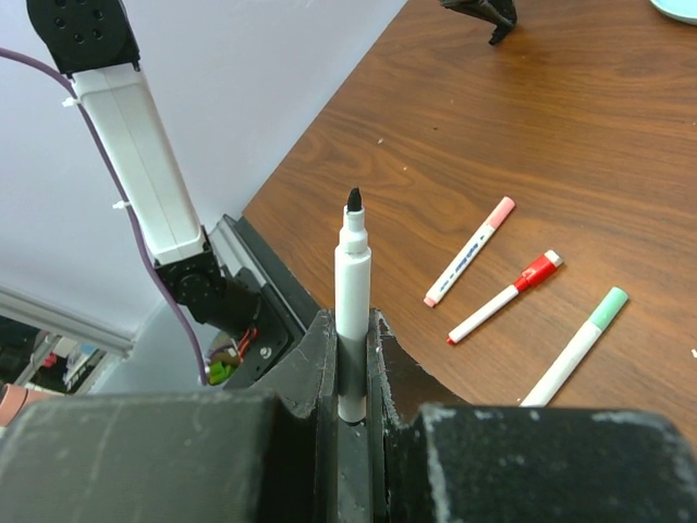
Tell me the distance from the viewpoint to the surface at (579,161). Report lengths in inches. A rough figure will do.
15 inches.

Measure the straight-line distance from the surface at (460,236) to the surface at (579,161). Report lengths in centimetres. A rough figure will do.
12 centimetres.

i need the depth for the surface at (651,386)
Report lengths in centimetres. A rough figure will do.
26 centimetres.

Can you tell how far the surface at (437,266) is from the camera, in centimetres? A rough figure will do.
42 centimetres.

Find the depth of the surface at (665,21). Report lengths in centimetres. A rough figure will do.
38 centimetres.

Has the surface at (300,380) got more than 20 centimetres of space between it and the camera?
No.

